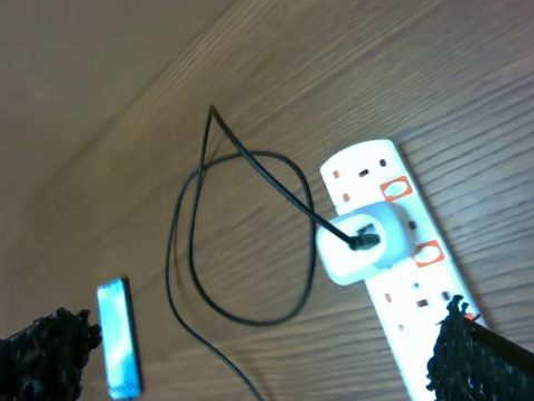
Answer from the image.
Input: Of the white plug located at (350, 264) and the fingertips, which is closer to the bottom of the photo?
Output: the fingertips
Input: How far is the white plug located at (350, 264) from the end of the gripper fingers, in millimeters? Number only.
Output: 183
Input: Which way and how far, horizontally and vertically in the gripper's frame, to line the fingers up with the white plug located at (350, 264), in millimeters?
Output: 62 to the right, 84 down
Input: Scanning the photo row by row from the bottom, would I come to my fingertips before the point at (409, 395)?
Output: no
